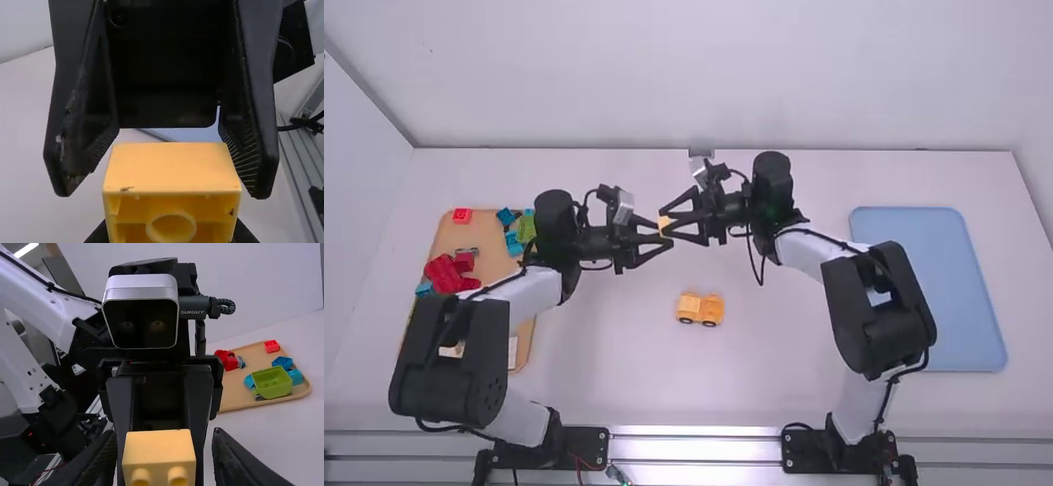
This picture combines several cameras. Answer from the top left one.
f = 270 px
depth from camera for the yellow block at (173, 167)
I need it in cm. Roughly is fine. The yellow block at (173, 167) sits about 7 centimetres away.
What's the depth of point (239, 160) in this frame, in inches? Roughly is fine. About 3 inches.
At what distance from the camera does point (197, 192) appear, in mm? It's about 64 millimetres away.
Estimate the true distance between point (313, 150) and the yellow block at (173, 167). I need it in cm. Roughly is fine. Close to 76 centimetres.
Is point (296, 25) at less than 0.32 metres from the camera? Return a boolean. True
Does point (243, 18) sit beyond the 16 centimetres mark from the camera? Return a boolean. False
